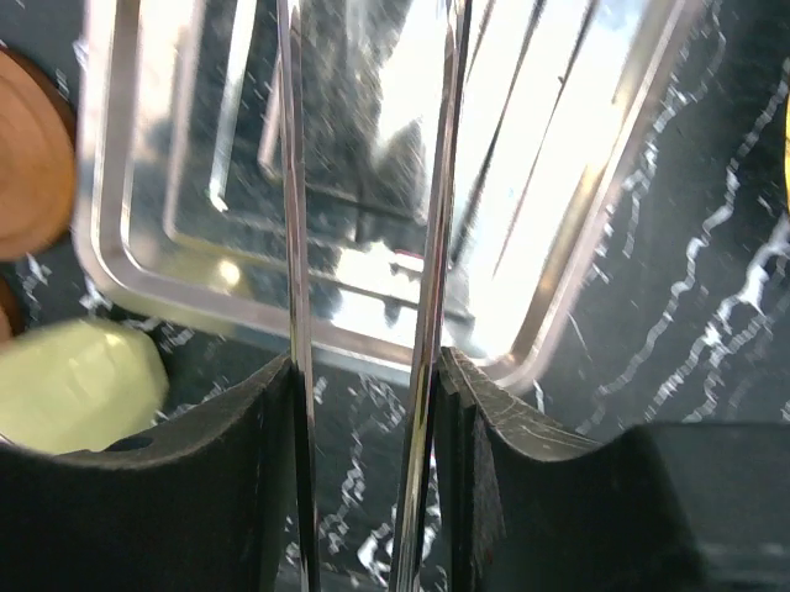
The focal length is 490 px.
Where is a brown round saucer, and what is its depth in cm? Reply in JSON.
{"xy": [37, 148], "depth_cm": 23.6}
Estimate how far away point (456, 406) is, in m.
0.101
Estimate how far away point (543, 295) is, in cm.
25.9
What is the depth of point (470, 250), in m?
0.255
